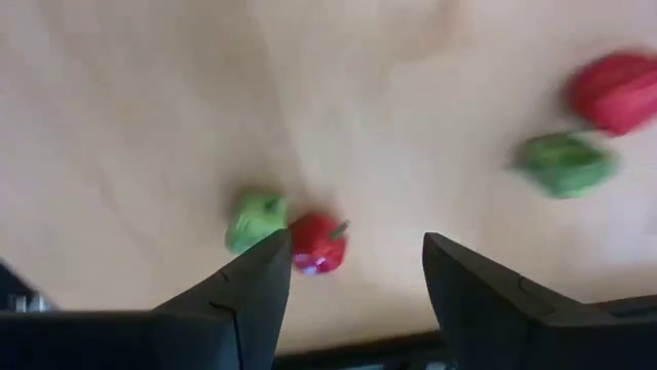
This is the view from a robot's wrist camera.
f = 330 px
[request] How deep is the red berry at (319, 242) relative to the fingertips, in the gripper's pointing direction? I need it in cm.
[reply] 5.3
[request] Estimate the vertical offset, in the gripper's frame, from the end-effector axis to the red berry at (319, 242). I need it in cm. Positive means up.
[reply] -2.9
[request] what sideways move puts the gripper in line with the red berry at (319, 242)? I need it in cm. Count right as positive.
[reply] -1.6
